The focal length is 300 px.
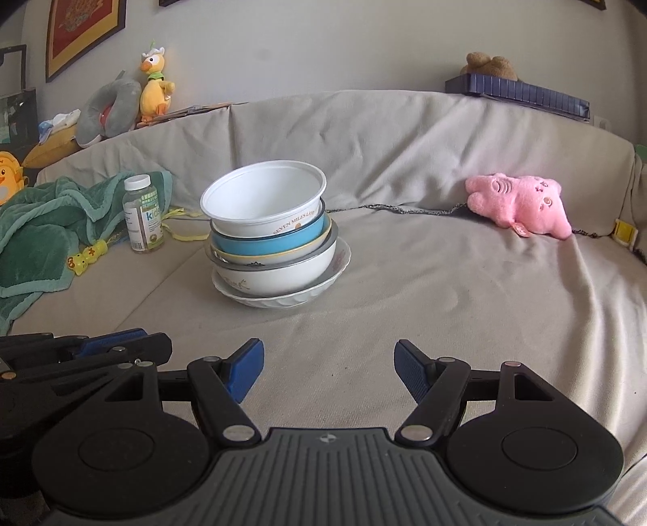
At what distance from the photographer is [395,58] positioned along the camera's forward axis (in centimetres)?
71.0

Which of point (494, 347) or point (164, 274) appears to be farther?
point (164, 274)

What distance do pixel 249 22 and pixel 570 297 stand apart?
43.38 inches

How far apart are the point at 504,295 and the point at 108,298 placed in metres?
0.618

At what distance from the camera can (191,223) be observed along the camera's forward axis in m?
0.713

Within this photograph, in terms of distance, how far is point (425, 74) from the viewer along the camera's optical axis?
71.7 cm

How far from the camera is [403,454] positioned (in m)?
0.050

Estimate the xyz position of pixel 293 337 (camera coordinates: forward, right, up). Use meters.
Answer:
(0.321, -0.038, -0.069)

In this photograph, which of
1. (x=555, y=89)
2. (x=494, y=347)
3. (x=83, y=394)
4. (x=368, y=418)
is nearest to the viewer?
(x=83, y=394)

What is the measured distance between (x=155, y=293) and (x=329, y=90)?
0.738 meters

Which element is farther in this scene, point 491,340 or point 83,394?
point 491,340

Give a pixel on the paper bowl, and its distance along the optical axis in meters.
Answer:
[263, 198], 0.393 meters

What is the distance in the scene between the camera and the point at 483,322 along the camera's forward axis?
0.313 meters

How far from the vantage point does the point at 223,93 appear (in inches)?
32.78

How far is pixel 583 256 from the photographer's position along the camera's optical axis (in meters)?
0.421

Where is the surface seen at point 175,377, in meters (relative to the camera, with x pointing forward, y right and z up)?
(0.082, -0.048, -0.033)

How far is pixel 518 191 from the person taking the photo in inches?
20.28

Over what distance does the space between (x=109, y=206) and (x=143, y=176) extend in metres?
0.182
